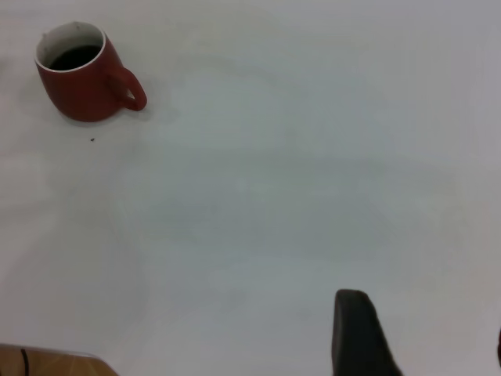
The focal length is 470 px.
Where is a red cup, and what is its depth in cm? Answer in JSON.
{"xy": [79, 91], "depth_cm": 47.5}
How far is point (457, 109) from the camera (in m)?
0.53
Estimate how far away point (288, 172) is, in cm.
49.2
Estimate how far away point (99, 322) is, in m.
0.42
